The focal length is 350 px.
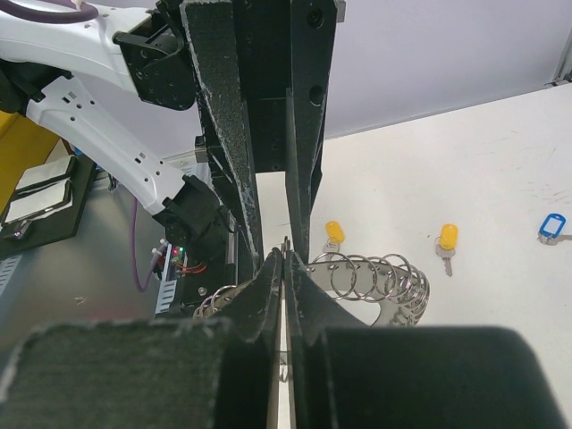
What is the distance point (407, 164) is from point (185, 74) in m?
0.475

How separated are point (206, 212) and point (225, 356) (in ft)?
1.596

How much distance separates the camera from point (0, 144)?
3.095 feet

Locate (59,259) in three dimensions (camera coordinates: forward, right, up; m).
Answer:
(0.679, -0.447, -0.080)

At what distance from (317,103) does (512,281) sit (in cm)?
42.4

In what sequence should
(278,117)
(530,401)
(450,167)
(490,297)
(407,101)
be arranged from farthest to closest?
(407,101)
(450,167)
(490,297)
(278,117)
(530,401)

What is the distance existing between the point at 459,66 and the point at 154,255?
0.711 metres

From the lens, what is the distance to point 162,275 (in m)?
0.595

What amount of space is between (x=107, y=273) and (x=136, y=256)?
56 millimetres

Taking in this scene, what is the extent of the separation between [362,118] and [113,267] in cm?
60.3

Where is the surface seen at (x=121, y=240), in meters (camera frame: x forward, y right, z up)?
(0.674, -0.322, -0.042)

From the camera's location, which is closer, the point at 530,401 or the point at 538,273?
the point at 530,401

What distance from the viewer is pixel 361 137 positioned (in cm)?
71.5

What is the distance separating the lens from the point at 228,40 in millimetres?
153

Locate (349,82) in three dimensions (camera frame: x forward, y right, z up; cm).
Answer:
(72.6, 13.0, 28.5)

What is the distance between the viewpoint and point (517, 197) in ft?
1.754

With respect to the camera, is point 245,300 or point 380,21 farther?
point 380,21

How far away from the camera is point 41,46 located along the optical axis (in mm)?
315

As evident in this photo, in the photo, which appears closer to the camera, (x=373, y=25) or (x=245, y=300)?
(x=245, y=300)

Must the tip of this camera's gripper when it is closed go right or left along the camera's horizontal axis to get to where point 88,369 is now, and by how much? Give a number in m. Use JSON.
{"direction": "left", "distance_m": 0.016}

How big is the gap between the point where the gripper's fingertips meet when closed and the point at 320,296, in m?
0.055

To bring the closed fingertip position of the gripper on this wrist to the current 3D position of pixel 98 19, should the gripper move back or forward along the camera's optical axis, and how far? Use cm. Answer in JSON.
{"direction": "forward", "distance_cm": 14.2}

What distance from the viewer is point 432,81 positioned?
0.736 m

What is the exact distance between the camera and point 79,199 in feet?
2.498

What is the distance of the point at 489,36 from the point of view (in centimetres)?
67.1

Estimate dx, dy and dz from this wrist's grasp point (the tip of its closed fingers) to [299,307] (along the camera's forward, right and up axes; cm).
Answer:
(-6.2, 0.5, -0.5)

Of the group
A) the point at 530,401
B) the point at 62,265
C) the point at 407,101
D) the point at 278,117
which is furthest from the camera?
the point at 407,101
